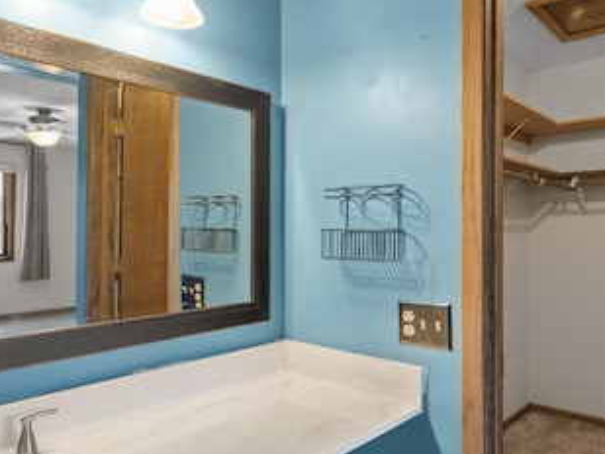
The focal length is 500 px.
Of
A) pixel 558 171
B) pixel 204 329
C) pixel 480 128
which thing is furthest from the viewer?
pixel 558 171

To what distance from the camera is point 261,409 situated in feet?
4.59

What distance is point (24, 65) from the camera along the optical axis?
4.15 ft

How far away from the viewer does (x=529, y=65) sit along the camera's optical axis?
3.47m

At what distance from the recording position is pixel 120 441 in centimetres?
121

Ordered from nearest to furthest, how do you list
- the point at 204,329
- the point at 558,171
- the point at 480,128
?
the point at 480,128
the point at 204,329
the point at 558,171

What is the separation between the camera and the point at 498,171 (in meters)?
1.33

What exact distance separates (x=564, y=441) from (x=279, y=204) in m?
2.53

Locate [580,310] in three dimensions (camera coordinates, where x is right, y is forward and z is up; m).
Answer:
(1.94, 3.34, -0.58)

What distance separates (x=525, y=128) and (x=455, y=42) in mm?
2141

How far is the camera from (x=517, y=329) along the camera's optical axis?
11.2ft

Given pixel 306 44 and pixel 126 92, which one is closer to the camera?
pixel 126 92

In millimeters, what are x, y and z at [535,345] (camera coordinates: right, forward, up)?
(1713, 3541, -868)

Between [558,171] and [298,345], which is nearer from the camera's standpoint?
[298,345]

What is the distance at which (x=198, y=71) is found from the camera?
1.60 meters

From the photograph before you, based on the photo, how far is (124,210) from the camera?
146cm

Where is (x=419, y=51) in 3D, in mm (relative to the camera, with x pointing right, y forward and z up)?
(347, 1457, 506)

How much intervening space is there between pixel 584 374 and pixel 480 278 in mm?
2648

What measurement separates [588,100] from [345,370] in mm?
2775

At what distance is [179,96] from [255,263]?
59cm

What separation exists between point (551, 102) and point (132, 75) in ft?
9.92

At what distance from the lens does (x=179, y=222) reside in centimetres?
161

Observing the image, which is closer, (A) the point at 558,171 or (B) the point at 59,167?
(B) the point at 59,167
